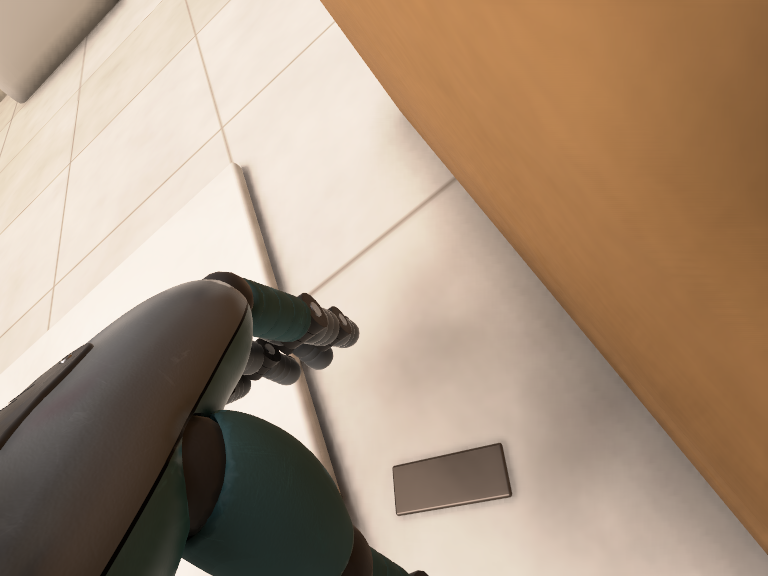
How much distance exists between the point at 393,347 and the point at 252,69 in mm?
438

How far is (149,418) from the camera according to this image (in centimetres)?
8.4

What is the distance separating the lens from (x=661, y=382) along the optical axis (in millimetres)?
102

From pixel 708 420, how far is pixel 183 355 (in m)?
0.10

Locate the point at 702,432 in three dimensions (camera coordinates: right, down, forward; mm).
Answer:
(65, 29, 99)

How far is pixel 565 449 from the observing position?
21.3 cm

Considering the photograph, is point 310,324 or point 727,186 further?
point 310,324

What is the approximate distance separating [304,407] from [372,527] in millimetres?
78

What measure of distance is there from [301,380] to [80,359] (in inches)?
8.29

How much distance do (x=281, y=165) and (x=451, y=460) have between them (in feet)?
1.02

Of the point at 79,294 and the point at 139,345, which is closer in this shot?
the point at 139,345

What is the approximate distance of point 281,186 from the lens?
428mm

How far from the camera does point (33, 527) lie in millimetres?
64

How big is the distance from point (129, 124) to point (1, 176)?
1.742ft

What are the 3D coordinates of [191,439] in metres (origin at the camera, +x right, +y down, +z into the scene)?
(-0.036, 0.028, 0.090)

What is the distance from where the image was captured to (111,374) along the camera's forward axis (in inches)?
3.50

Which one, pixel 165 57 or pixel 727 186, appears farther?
pixel 165 57

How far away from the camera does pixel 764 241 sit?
2.6 centimetres

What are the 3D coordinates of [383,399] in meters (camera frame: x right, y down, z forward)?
(0.000, 0.063, 0.275)

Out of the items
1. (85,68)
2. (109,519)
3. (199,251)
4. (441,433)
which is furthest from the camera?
(85,68)

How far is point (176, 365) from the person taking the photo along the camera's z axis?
97 millimetres

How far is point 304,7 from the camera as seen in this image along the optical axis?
56.8 centimetres

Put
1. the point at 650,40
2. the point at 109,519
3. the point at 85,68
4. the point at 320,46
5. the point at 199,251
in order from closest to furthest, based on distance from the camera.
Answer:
1. the point at 650,40
2. the point at 109,519
3. the point at 199,251
4. the point at 320,46
5. the point at 85,68
